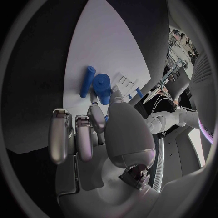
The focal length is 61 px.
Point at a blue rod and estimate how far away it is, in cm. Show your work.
Position in the image: (87, 80)
Endpoints: (82, 97), (92, 67)
Size in the image = sqrt((92 - 82)^2 + (97 - 67)^2) = 32 px
Actual size: about 4.7 cm
Depth = focal length * actual size / size in the image = 61 * 4.7 / 32 = 9.0 cm
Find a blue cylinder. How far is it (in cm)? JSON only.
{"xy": [101, 86], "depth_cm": 10.2}
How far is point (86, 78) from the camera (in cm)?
8.5
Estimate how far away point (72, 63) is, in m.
0.07
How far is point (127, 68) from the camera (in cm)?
13.5
